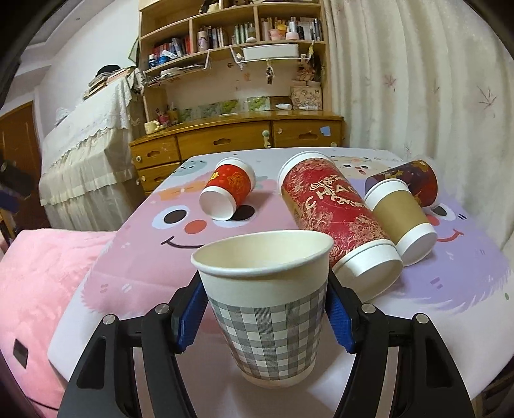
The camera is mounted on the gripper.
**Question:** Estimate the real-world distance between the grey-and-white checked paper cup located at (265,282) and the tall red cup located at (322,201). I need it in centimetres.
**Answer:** ~16cm.

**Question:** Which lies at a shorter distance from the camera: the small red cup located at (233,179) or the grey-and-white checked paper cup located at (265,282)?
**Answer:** The grey-and-white checked paper cup.

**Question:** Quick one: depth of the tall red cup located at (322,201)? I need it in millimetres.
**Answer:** ~205mm.

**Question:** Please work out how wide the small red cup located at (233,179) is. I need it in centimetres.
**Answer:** ~7cm.

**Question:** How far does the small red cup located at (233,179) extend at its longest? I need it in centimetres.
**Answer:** ~11cm.

